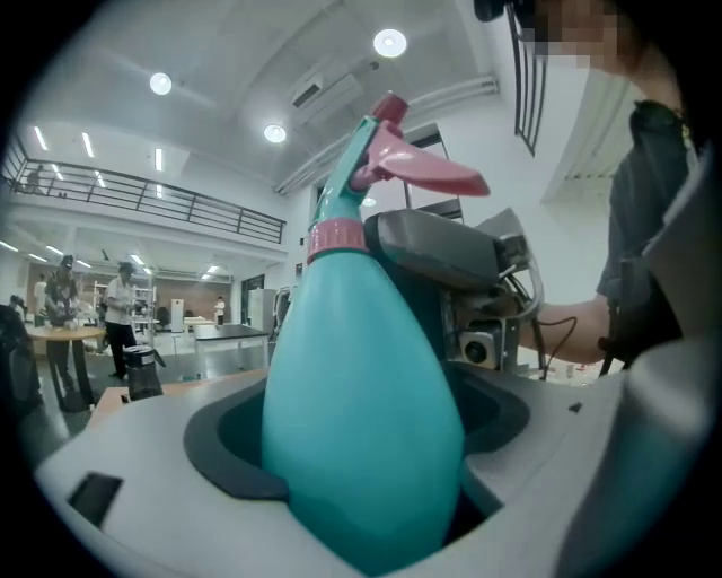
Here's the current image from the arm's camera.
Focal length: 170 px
camera to the point at column 422, row 301 distance pls
A rough figure will do.
Roughly 4 inches
camera to the point at column 386, row 129 distance pls
A rough figure will do.
Roughly 3 inches
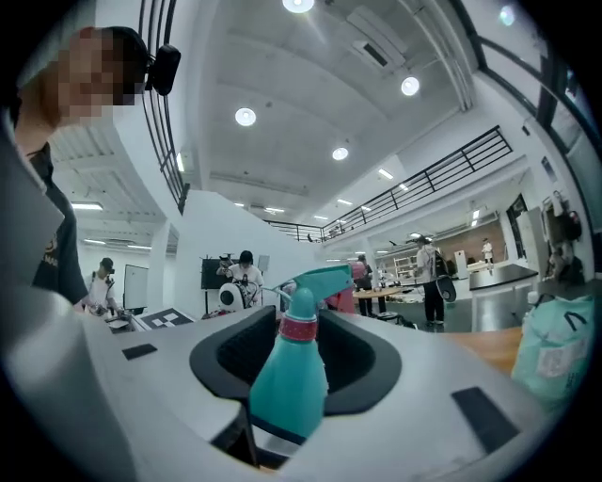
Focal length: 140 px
camera to the collar at pixel column 298, row 328 distance pls
A rough figure will do.
Roughly 3 inches
camera to the point at column 375, row 123 distance pls
A rough figure will do.
Roughly 116 inches
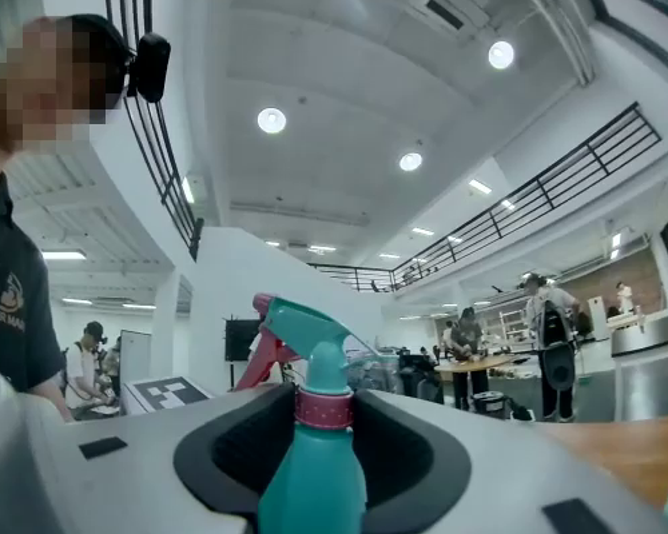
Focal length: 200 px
camera to the pink collar at pixel column 322, row 406 distance pls
A rough figure will do.
Roughly 3 inches
camera to the point at column 253, row 246 distance pls
A rough figure will do.
Roughly 139 inches
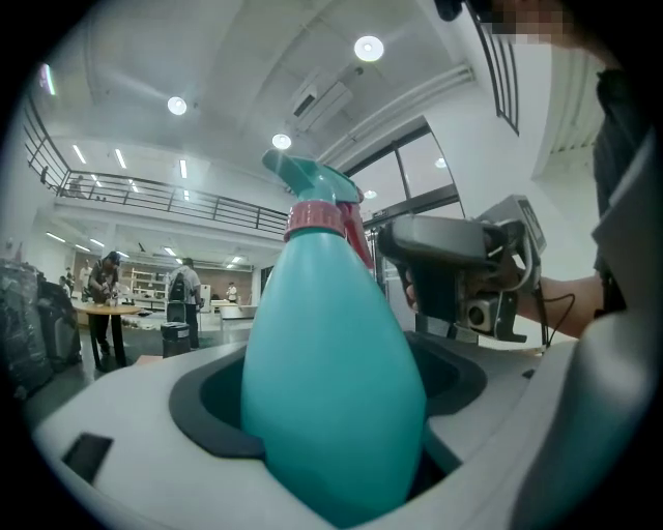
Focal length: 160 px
camera to the point at column 279, row 233 distance pls
A rough figure will do.
Roughly 170 inches
